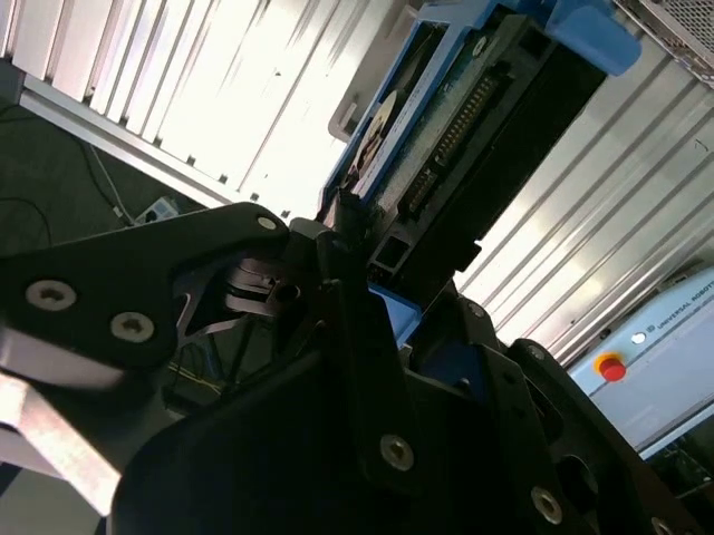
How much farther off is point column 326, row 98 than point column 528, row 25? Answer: About 35.5 cm
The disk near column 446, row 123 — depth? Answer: About 11.8 cm
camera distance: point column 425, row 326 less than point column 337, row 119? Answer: Yes
